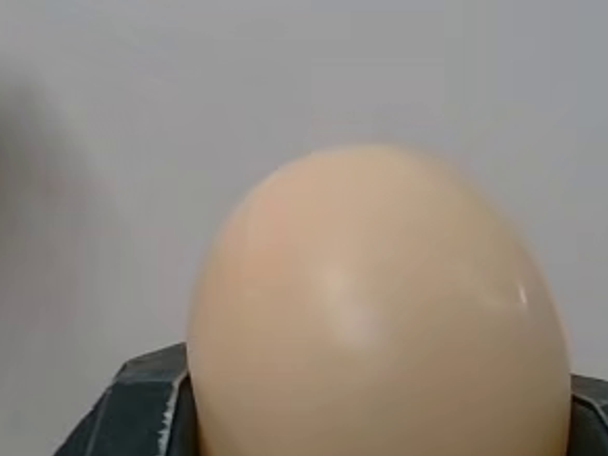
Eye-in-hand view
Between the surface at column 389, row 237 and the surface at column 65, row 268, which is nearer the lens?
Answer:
The surface at column 389, row 237.
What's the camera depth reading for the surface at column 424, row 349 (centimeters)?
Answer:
7.1 cm.
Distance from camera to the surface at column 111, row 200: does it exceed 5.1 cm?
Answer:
Yep.
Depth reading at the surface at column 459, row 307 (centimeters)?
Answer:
7.4 cm.
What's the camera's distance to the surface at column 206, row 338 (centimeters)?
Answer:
7.9 cm.
